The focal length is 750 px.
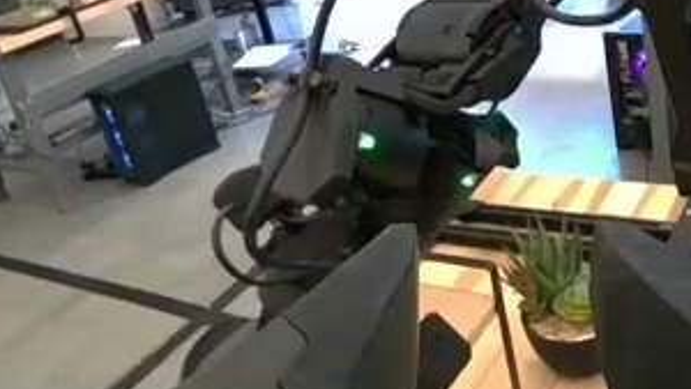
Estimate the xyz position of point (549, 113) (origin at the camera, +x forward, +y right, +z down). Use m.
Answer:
(3.148, 0.889, -0.349)

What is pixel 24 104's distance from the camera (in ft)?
11.58

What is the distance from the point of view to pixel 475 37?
41.4 cm

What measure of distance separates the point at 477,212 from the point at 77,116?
122.76 inches

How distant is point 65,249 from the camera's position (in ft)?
10.49

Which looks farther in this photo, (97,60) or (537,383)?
(97,60)

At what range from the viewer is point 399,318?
8.3 cm

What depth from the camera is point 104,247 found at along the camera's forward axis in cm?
312.8

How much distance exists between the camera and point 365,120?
1.228 feet

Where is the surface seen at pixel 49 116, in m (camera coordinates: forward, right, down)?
(3.706, -1.384, -0.381)

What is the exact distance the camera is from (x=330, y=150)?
374 mm

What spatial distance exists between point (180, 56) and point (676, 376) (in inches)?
153.53

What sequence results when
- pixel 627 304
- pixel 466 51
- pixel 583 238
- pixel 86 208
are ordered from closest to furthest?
pixel 627 304 → pixel 466 51 → pixel 583 238 → pixel 86 208

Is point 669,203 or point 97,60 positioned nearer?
point 669,203

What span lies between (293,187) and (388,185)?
4.9 centimetres

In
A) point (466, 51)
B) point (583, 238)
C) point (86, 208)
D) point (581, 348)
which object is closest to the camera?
point (466, 51)

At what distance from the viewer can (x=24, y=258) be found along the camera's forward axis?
323.1 cm

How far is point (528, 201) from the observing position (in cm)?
102.2

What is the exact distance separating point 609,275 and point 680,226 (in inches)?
32.65

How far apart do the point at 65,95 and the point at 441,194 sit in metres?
3.48

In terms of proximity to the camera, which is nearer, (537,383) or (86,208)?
(537,383)

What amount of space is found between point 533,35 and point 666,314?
0.38m

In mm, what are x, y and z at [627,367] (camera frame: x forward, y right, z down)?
(86, 33, 20)
